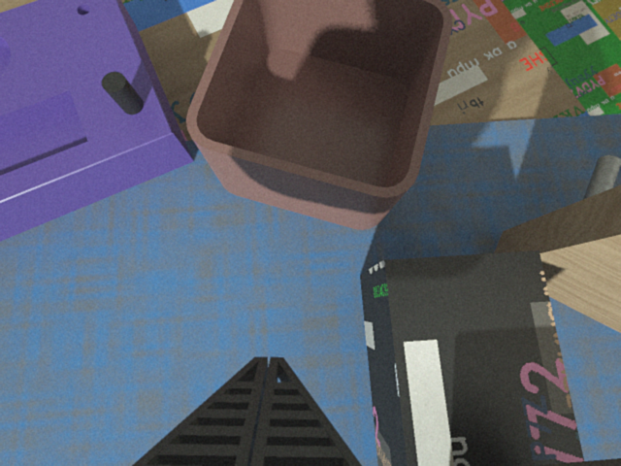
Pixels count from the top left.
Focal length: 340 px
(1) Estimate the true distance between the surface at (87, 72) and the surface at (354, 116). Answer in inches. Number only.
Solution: 5
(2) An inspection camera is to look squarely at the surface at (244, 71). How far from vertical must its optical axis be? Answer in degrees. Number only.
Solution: 90
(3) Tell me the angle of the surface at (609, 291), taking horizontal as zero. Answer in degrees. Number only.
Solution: 90
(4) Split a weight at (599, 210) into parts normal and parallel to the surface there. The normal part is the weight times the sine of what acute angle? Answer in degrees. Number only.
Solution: 0
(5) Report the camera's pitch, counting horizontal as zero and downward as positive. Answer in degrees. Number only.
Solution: 77
